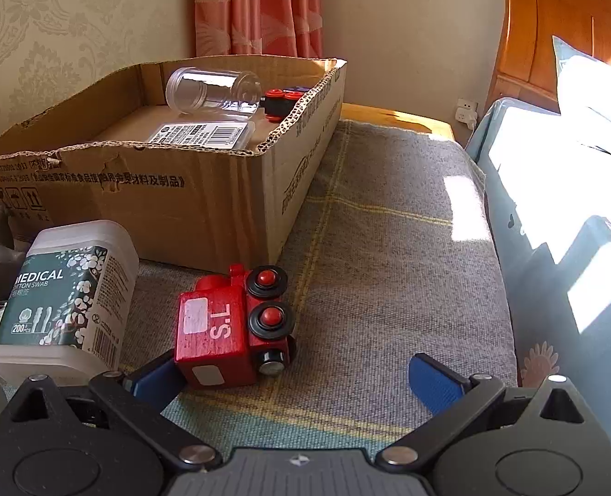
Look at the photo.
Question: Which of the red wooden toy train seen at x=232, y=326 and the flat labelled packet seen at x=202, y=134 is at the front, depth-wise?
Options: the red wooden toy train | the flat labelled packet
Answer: the red wooden toy train

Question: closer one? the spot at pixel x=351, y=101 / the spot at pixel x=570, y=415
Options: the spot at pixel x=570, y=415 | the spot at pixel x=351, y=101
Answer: the spot at pixel x=570, y=415

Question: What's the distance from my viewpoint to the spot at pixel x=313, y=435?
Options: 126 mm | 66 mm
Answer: 126 mm

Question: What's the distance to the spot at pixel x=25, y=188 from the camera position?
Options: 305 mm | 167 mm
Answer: 167 mm

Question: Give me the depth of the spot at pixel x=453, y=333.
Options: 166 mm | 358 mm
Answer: 166 mm

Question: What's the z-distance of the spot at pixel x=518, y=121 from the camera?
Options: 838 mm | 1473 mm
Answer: 838 mm

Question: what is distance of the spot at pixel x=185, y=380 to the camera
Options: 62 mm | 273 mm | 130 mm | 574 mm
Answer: 130 mm

